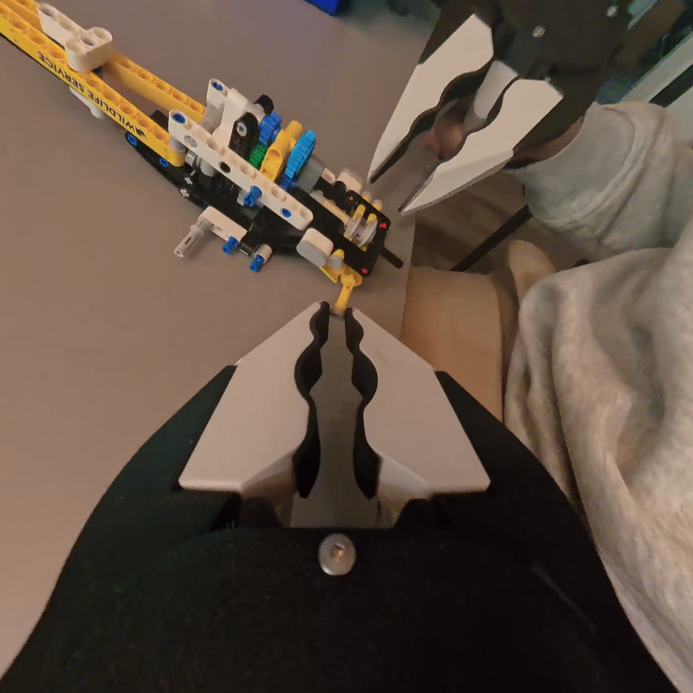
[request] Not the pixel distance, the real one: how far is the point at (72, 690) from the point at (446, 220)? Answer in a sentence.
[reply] Measured point to point, the point at (72, 690) and the point at (446, 220) are 1588 mm apart.
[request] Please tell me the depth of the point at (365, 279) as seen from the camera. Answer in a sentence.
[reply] The point at (365, 279) appears at a camera distance of 200 mm.
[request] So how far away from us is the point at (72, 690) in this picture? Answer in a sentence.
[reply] From the viewpoint of this photo, the point at (72, 690) is 38 mm away.
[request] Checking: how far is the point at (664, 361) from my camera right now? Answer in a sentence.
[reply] The distance between the lens and the point at (664, 361) is 155 mm.
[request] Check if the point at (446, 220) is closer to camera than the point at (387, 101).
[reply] No.
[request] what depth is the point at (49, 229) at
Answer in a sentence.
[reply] The camera sees the point at (49, 229) at a depth of 140 mm.
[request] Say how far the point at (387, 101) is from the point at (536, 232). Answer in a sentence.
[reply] The distance from the point at (387, 101) to the point at (536, 232) is 800 mm.
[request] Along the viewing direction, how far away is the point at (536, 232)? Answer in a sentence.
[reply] The estimated depth of the point at (536, 232) from the camera is 896 mm.
